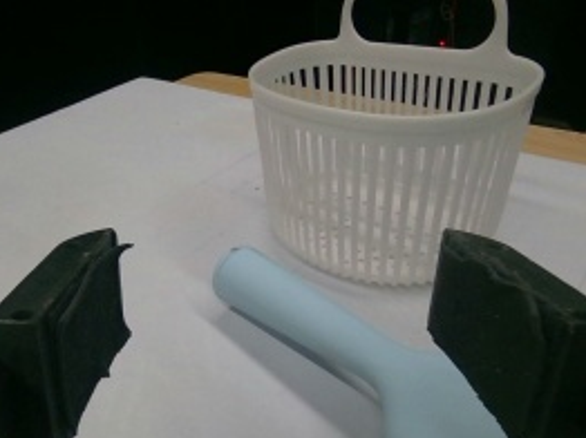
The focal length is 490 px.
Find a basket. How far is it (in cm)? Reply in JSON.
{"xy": [392, 121], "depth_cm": 18.3}
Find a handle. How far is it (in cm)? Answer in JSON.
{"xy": [497, 41], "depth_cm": 21.9}
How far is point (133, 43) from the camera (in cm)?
91.3
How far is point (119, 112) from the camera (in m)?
0.507
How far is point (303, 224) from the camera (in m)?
0.249
